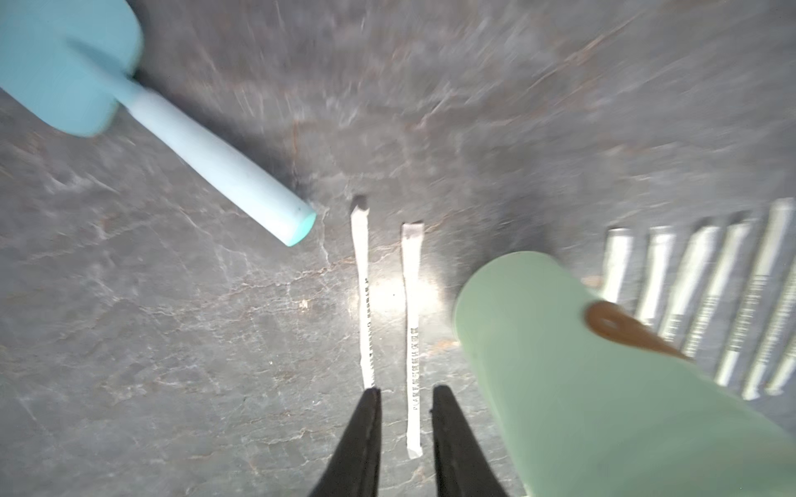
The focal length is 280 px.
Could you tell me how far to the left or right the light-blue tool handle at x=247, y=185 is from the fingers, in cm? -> 8.3 centimetres left
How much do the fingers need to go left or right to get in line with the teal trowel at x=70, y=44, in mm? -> 159 millimetres left
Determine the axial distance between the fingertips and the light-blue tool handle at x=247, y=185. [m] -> 0.086 metres
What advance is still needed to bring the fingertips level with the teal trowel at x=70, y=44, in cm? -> 9.9 centimetres
